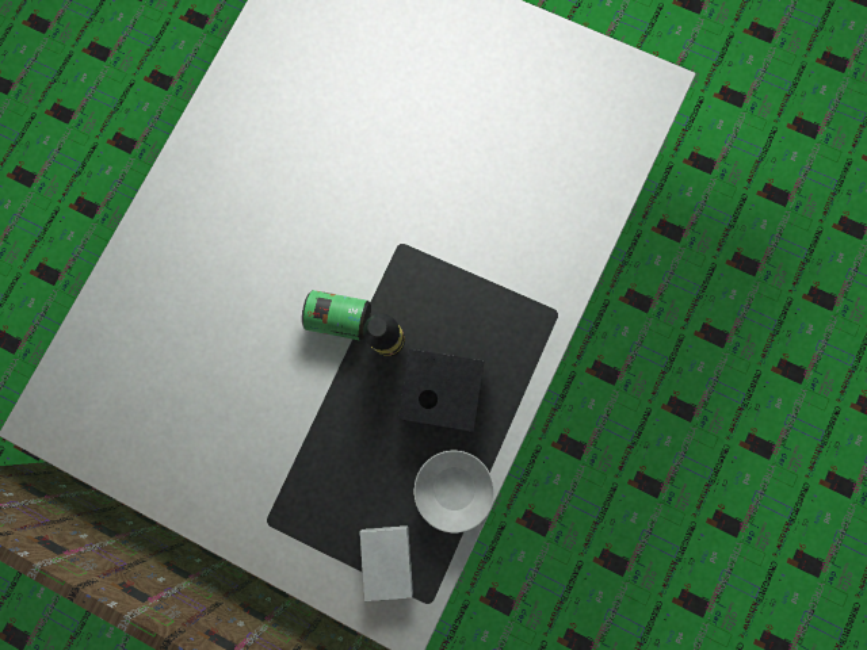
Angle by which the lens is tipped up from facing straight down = 9°
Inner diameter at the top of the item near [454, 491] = 13.3 cm
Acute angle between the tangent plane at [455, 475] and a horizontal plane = 0°
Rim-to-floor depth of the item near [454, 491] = 4.2 cm
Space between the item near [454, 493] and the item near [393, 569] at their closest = 3.8 cm
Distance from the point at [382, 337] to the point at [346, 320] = 10.8 cm
